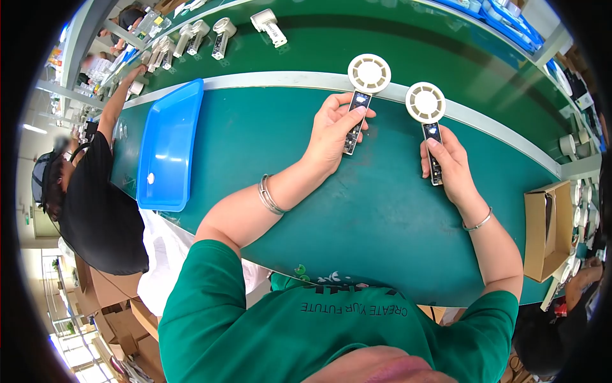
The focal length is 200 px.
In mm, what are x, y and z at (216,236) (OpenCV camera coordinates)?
(-156, 67, 269)

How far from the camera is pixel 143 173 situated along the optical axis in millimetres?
417

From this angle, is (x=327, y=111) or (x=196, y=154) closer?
(x=327, y=111)

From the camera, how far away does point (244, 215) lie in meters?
0.284

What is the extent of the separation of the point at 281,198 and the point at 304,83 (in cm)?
23.6

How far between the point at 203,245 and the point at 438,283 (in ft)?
1.298

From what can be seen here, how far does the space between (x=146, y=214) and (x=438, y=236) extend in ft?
2.575

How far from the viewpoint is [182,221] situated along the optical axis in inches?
15.12

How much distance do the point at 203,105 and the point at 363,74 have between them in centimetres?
39.1

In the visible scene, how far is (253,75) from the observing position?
1.211 ft

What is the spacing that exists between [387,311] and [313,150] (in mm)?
241

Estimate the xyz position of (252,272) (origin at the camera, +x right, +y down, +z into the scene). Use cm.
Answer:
(-29.1, 35.8, 80.2)

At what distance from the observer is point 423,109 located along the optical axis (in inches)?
8.70

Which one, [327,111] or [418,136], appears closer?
[327,111]

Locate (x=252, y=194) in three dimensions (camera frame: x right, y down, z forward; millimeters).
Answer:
(-98, 2, 289)

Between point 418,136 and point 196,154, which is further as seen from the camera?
point 196,154

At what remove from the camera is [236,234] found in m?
0.286

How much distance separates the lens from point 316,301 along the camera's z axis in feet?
0.733

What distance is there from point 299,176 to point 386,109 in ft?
0.642

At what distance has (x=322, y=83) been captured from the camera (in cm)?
33.4

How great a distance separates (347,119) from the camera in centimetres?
24.4
